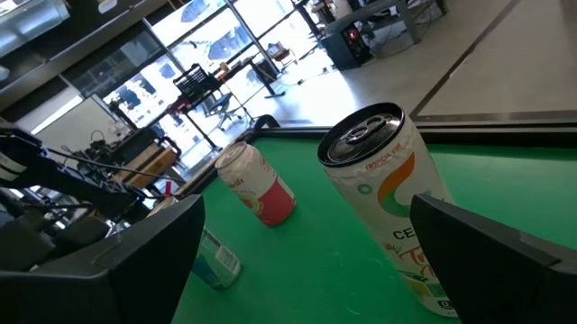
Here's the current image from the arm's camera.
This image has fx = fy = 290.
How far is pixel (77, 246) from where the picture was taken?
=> 10.6 in
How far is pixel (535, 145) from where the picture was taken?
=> 11.6 in
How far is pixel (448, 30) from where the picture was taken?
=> 109.5 in
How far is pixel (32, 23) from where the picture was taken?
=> 123.6 in
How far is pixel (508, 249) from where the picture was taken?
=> 2.6 in
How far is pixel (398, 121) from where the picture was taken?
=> 6.1 in
